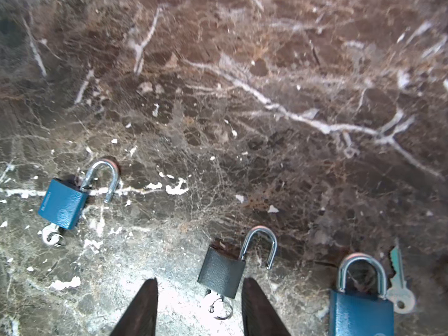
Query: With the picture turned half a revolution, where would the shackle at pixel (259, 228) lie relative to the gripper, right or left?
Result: Left
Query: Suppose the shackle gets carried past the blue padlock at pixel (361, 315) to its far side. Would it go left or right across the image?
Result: Right
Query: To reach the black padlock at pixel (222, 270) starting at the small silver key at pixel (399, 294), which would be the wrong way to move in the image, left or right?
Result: Right
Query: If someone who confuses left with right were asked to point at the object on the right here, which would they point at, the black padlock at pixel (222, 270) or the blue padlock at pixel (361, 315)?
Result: The black padlock
